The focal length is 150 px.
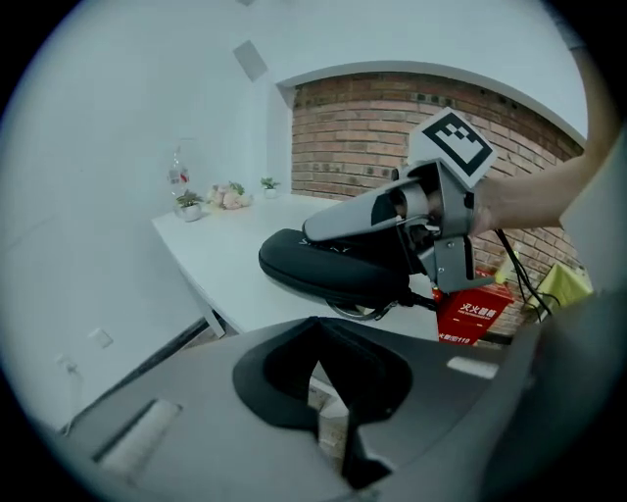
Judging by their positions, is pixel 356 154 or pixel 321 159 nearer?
pixel 356 154

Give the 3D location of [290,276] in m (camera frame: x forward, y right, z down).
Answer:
(0.132, -0.023, 0.027)

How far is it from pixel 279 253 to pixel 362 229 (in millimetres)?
79

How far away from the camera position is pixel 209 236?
0.264 metres

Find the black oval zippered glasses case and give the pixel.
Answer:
[322,273]

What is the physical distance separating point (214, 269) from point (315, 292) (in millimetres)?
147

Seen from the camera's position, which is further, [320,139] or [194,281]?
[320,139]

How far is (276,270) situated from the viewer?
0.138 m

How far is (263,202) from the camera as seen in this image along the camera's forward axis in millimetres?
554

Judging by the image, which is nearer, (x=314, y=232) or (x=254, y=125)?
(x=314, y=232)

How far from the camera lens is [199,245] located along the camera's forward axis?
230 mm

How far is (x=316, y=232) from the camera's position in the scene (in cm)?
12.9

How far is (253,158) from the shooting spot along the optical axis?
75.6cm

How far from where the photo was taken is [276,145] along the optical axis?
74.7 cm

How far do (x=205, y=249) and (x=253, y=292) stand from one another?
0.150 metres

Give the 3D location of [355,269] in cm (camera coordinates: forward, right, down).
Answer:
(11.6, 3.2, 1.8)

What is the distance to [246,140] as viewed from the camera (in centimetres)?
70.0

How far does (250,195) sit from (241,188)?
5.0cm
